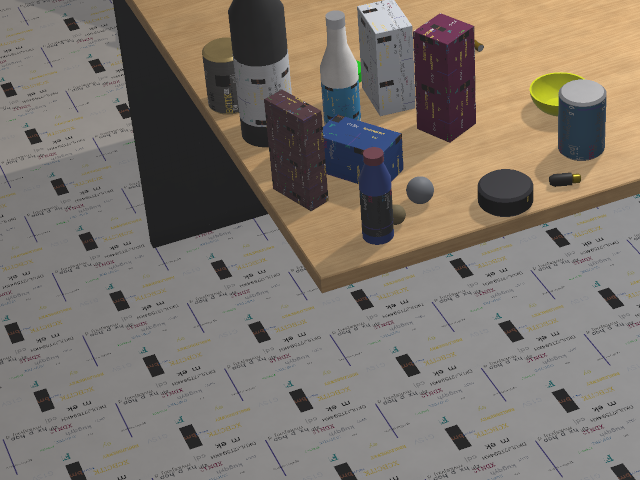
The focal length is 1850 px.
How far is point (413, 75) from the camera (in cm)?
302.5
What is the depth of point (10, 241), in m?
3.92
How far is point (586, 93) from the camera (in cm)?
286.9
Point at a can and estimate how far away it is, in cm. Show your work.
Position in the image: (220, 76)
Edges: (215, 39), (223, 113)
Size in pixels = √((223 − 215)² + (113 − 39)²) = 74 px
Physical size ≈ 12.2 cm
Depth = focal length × physical size / size in pixels = 1850 × 12.2 / 74 = 305.0 cm
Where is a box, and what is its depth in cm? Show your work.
Position in the image: (352, 143)
Edges: (353, 182), (370, 124)
Size in pixels = √((370 − 353)² + (182 − 124)²) = 60 px
Physical size ≈ 9.6 cm
Depth = focal length × physical size / size in pixels = 1850 × 9.6 / 60 = 296.0 cm
